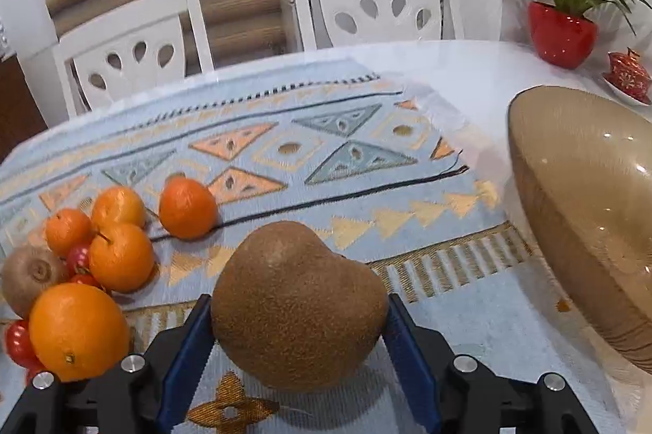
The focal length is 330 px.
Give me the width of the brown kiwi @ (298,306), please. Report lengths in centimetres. Close to 5.7 centimetres.
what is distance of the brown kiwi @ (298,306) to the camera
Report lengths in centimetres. Its depth is about 9.5 centimetres.
